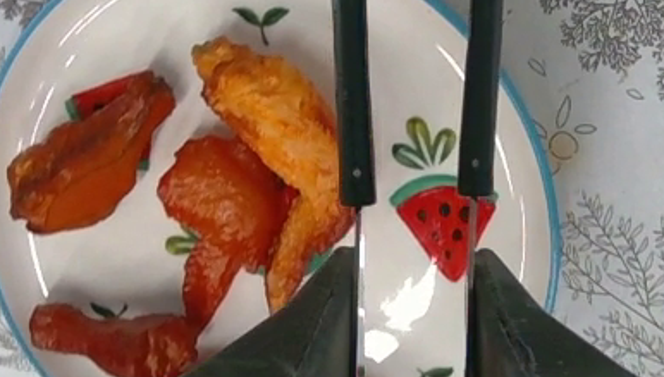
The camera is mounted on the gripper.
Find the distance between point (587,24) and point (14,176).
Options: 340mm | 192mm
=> 192mm
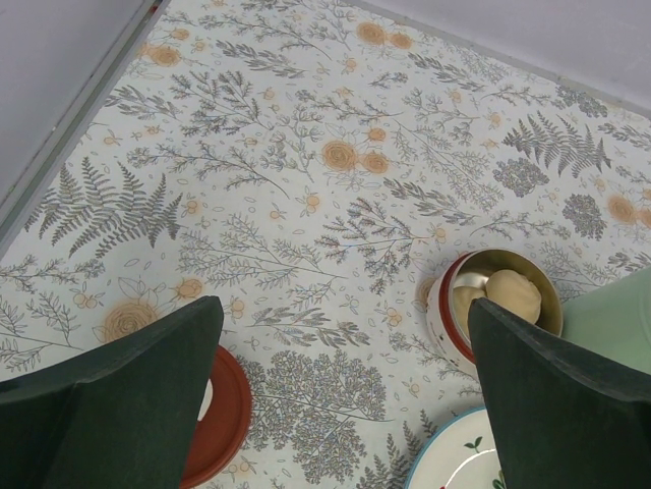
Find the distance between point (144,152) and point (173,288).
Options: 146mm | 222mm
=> 146mm
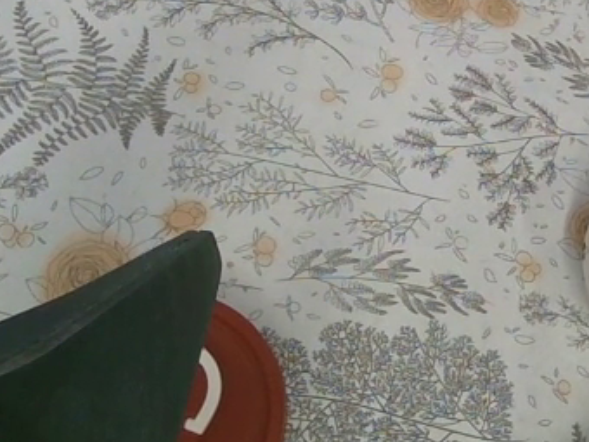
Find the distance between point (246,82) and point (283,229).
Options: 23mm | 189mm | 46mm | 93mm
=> 93mm
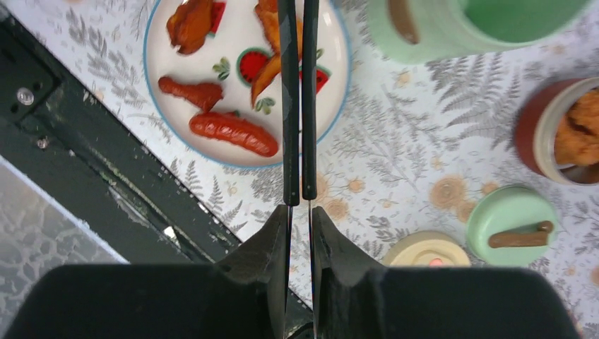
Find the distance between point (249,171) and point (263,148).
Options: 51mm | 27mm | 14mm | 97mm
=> 51mm
